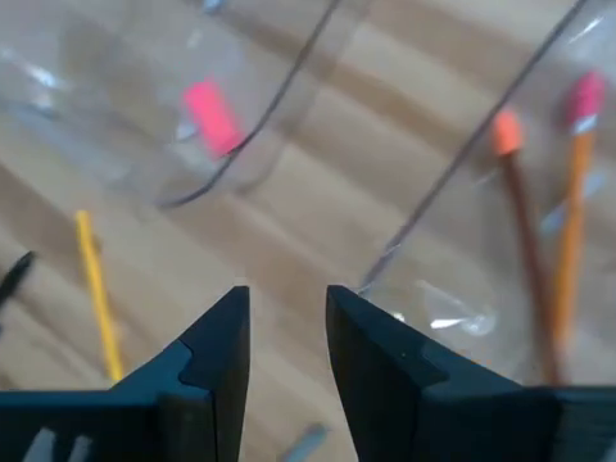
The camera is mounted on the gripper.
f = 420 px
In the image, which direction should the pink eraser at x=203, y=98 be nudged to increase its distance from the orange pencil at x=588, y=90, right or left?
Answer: left
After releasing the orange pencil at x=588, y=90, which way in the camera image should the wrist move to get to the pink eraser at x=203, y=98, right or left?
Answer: left
